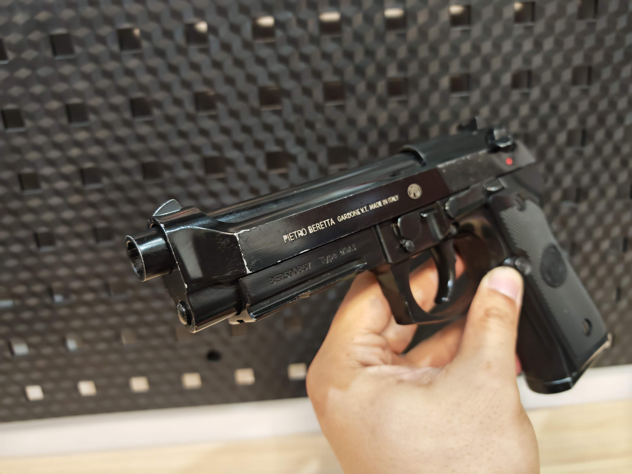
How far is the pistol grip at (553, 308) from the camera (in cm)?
22.6
